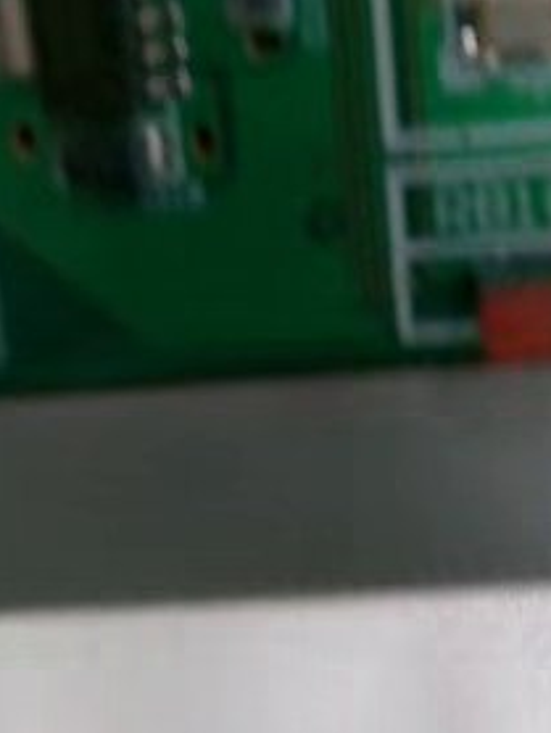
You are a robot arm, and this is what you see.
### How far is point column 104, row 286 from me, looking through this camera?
4.1cm

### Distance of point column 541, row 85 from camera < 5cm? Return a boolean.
true

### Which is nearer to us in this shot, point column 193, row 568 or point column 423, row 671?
point column 193, row 568

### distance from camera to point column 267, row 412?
4.3cm

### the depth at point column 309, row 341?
4.2cm

